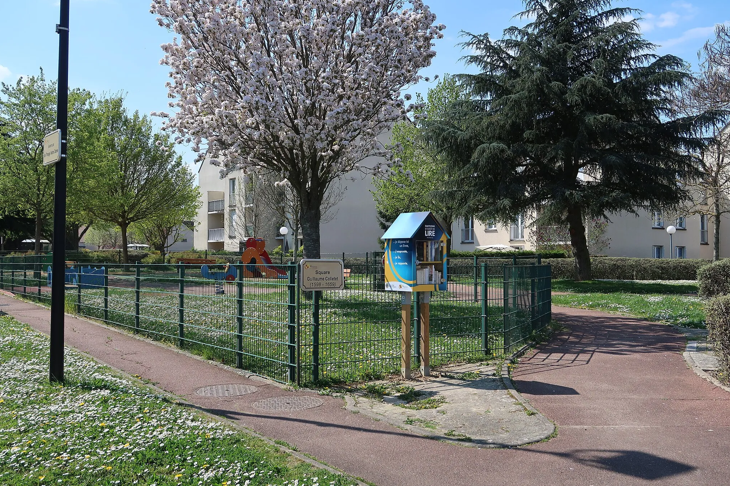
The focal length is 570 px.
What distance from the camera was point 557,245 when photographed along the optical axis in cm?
3298

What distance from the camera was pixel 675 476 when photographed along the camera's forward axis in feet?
15.2

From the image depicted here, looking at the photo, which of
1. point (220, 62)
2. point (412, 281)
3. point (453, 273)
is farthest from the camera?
point (220, 62)

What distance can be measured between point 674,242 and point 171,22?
35.4m

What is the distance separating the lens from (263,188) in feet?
126

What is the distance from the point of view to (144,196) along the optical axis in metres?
36.5

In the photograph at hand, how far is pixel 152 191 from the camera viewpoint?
3660 centimetres

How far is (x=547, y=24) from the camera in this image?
82.3 ft

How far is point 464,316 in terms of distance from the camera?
932cm

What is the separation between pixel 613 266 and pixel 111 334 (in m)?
24.0

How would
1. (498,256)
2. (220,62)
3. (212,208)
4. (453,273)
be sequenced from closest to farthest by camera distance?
1. (453,273)
2. (220,62)
3. (498,256)
4. (212,208)

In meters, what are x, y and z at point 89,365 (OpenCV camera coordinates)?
(-4.23, 1.89, 8.70)

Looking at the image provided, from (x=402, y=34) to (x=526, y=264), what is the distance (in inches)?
320

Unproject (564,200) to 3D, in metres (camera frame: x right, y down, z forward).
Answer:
(7.94, -1.71, 22.57)

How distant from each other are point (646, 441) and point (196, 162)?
1382cm

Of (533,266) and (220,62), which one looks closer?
(533,266)

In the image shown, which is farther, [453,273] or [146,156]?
[146,156]

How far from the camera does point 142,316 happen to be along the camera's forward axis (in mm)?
12004

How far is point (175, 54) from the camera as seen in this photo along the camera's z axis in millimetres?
15909

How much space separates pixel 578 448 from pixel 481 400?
1.67 meters

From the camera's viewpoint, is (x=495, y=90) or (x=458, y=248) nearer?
(x=495, y=90)

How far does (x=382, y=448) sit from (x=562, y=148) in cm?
1953

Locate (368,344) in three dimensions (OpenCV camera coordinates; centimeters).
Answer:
(5, 150, 839)
